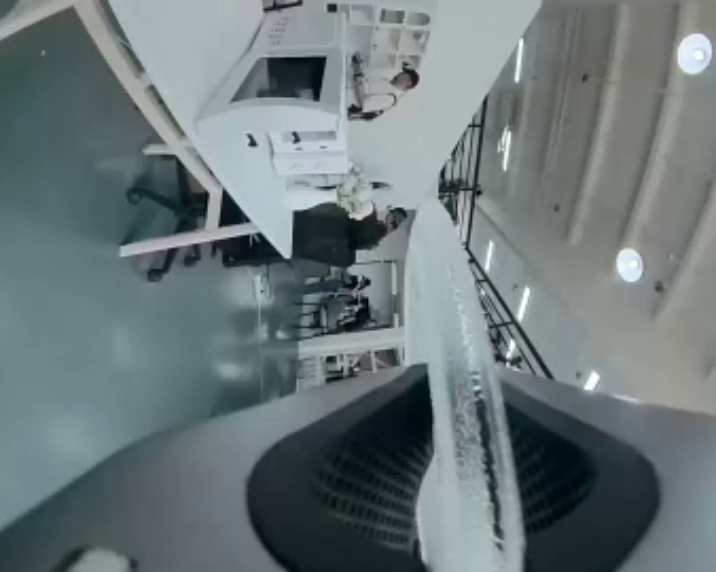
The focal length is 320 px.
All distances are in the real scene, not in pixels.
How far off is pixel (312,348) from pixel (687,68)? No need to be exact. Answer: 672 cm
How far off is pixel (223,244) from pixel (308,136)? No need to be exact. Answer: 79 cm
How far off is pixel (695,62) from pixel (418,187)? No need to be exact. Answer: 426 cm
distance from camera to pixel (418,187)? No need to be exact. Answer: 470 cm
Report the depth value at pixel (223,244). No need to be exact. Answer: 155 cm
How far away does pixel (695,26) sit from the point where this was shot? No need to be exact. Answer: 167 cm
